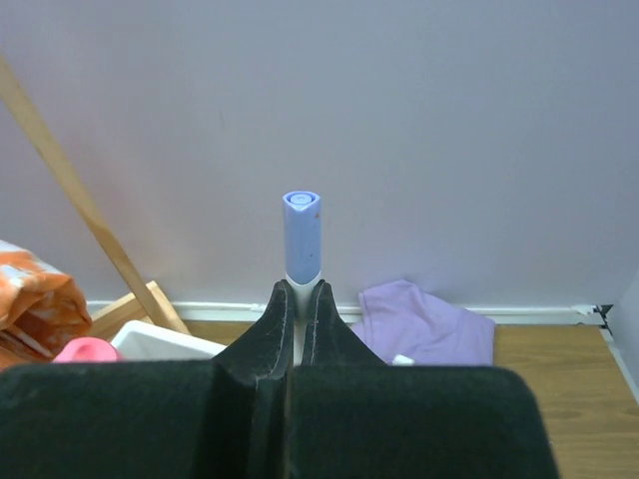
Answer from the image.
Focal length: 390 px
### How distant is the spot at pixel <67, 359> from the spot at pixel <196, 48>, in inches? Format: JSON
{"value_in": 12.2}

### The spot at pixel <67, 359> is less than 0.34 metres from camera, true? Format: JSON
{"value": true}

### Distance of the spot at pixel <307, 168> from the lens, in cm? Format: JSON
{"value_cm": 47.1}

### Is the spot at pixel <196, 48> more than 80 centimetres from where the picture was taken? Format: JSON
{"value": false}

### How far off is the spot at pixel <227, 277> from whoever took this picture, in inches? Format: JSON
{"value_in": 24.6}

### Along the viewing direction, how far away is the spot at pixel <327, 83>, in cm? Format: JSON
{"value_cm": 39.8}

